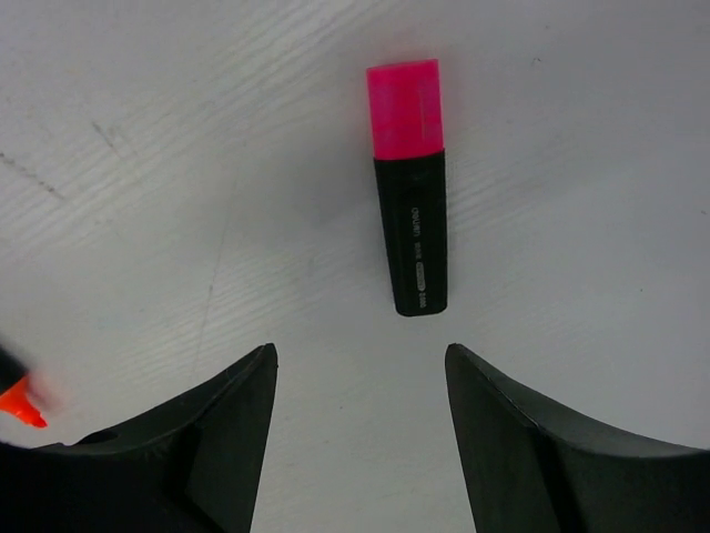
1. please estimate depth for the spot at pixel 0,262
About 19.6 centimeters.
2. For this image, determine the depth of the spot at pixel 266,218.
About 18.9 centimeters.
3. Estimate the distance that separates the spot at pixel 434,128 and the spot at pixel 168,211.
About 11.6 centimeters.
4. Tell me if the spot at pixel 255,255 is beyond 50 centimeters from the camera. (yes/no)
No.
